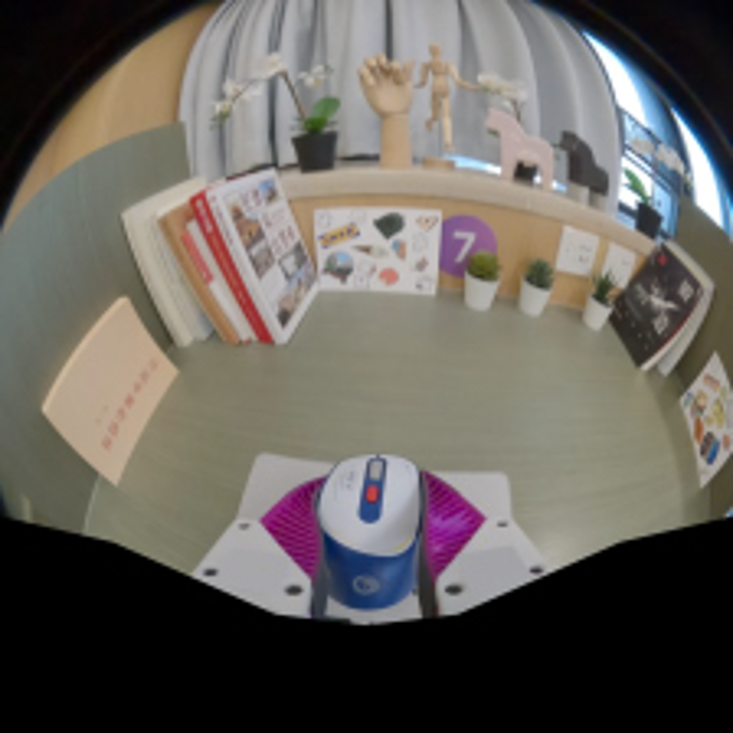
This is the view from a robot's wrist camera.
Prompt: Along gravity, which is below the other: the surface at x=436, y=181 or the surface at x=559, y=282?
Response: The surface at x=559, y=282

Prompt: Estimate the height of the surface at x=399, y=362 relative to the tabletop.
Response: 0 millimetres

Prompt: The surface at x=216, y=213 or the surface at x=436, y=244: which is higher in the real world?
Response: The surface at x=216, y=213

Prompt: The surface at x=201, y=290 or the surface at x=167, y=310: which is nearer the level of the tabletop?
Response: The surface at x=167, y=310

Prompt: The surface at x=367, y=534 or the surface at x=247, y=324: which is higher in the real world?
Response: The surface at x=367, y=534

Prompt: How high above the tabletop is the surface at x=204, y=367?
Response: 0 millimetres

